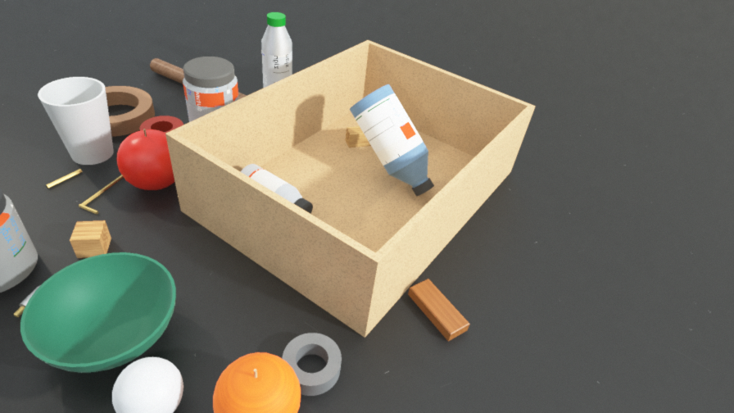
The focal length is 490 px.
What is the depth value of the ball at (148,388)? Reply in plain English.
Answer: The ball at (148,388) sits about 40.2 centimetres away.
What is the depth value of the bottle at (276,50)? Reply in plain English.
Answer: The bottle at (276,50) sits about 80.9 centimetres away.
What is the depth value of pixel (533,286)? Reply in plain English.
Answer: Pixel (533,286) sits about 60.2 centimetres away.
